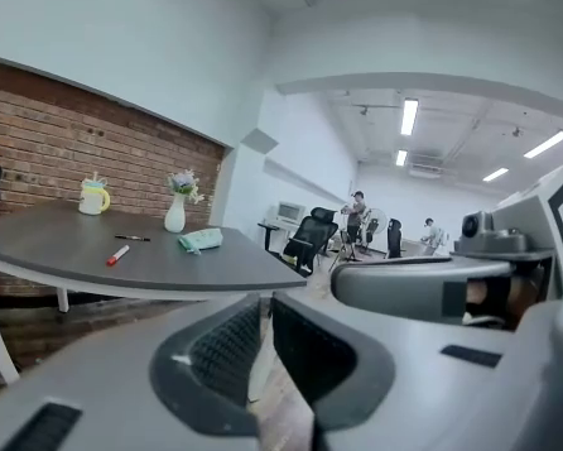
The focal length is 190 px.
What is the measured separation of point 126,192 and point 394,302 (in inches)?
59.91

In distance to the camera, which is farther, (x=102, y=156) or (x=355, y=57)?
(x=355, y=57)

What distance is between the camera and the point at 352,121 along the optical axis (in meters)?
3.717

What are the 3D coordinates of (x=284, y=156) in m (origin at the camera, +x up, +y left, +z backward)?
(0.909, -0.048, -2.396)

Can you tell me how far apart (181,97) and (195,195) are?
2.743 ft

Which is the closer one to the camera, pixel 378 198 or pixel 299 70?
pixel 299 70

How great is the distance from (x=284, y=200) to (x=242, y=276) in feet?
7.966

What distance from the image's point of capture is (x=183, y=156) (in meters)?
1.387

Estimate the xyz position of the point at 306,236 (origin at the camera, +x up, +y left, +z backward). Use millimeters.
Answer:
(-128, -273, -2127)

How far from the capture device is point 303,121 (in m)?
2.624

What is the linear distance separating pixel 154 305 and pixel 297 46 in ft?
8.909

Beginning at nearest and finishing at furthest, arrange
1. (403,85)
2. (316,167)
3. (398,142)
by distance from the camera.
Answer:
(403,85) → (316,167) → (398,142)

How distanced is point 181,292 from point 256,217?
6.550 feet

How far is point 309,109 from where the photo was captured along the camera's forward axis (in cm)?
269.7

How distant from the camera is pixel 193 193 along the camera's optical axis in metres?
0.881

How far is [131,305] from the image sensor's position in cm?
121.9

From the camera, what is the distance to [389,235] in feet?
9.937

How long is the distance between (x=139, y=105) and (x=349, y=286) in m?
1.423

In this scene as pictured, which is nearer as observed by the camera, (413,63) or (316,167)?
(413,63)

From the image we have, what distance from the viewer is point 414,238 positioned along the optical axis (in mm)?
4901

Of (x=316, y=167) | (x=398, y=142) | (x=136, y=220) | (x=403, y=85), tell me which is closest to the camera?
(x=136, y=220)

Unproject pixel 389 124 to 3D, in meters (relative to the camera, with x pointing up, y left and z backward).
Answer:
(2.079, -2.334, -3.450)

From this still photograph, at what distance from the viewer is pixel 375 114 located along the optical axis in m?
3.211
